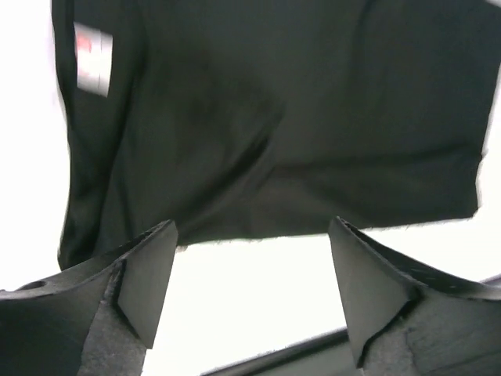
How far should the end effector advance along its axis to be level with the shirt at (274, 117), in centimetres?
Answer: Close to 17.8 centimeters.
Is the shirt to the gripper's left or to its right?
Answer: Right for the shirt.
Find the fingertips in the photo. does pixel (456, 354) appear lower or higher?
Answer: In the photo, pixel (456, 354) appears lower than the fingertips.
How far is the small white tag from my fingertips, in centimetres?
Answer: My estimate: 19.3 centimeters.
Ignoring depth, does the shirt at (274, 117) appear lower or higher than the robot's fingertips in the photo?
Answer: In the photo, the shirt at (274, 117) appears higher than the robot's fingertips.
